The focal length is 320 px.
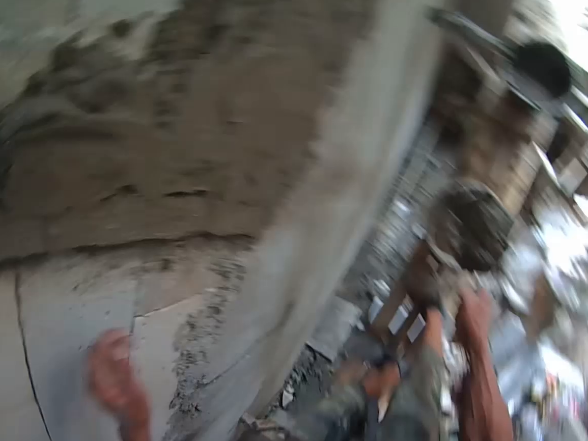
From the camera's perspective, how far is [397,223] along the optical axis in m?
2.649

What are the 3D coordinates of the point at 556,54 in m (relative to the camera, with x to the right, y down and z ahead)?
(0.779, -0.529, 0.595)

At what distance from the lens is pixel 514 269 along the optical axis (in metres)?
2.246

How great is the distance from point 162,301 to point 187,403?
49.4cm

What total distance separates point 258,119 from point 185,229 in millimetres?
202

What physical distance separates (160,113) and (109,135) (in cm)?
6.8

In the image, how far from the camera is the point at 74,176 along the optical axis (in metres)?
0.245

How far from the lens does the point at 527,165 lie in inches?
32.55

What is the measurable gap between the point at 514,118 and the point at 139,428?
1.286m

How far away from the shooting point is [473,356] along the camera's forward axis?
0.461m

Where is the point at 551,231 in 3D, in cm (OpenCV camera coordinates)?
(199.7, 4.8, 183.6)

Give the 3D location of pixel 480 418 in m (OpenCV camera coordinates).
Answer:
(0.280, 0.300, 0.343)

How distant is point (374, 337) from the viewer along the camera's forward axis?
42.96 inches

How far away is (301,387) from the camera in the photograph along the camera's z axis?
3384 mm

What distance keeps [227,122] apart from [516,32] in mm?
1116

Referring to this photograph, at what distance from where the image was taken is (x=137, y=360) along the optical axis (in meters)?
0.492

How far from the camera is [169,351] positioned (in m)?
0.599
